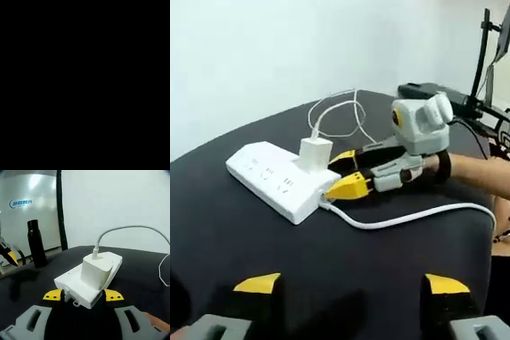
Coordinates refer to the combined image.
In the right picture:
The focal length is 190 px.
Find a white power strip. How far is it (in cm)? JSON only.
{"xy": [277, 180], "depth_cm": 25.7}
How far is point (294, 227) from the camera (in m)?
0.236
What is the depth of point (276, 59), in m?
0.468
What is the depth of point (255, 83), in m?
0.462
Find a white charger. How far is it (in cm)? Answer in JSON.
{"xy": [315, 153], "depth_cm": 25.7}
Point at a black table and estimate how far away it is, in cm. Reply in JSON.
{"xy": [238, 247], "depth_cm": 20.3}
